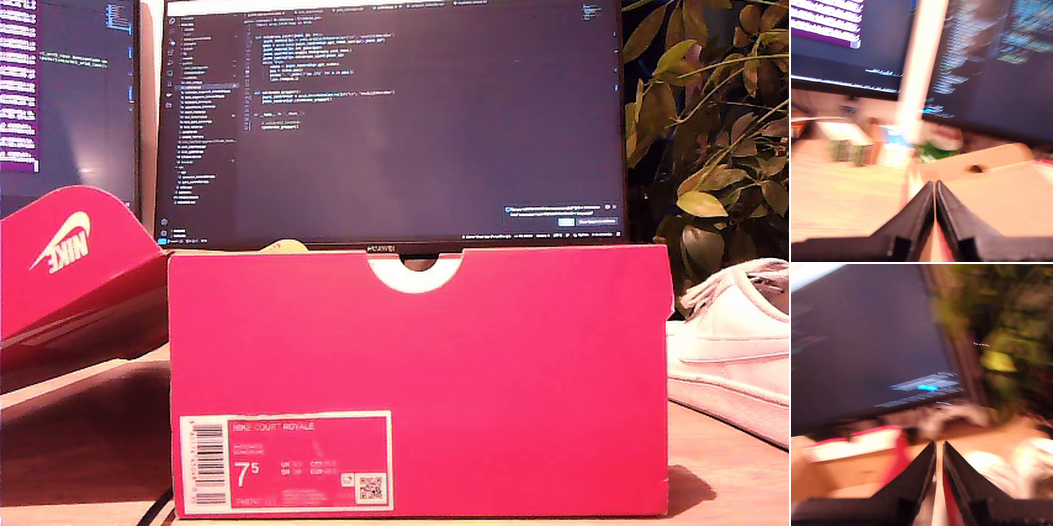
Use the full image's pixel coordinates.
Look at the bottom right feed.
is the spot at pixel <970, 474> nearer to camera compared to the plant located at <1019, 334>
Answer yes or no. Yes
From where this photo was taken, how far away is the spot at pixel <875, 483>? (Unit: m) The depth is 0.507 m.
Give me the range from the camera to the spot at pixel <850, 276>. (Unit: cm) Looks like 46.2 cm.
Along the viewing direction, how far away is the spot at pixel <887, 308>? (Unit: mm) Roughly 456 mm.
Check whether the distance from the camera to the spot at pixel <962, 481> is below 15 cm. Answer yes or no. Yes
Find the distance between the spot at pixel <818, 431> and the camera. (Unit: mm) Roughly 602 mm from the viewpoint.
